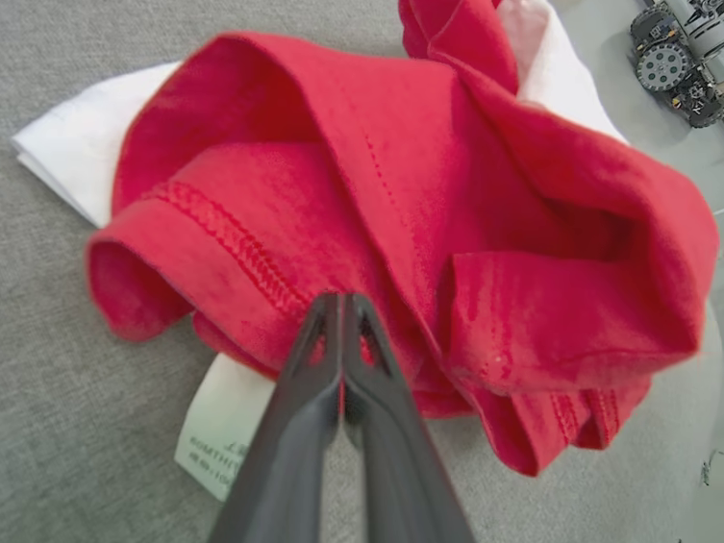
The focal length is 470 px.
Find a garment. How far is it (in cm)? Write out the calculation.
Location: (443, 203)
Edge pixels: (289, 37), (511, 469)
Apparent size = sqrt((511 - 289)**2 + (469 - 37)**2) = 486 px
True size ~ 13.3 cm
Distance from the camera = focal length * true size / apparent size = 470 * 13.3 / 486 = 12.9 cm
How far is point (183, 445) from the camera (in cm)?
11.5
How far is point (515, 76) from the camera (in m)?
0.152
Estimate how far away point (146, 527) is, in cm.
10.6
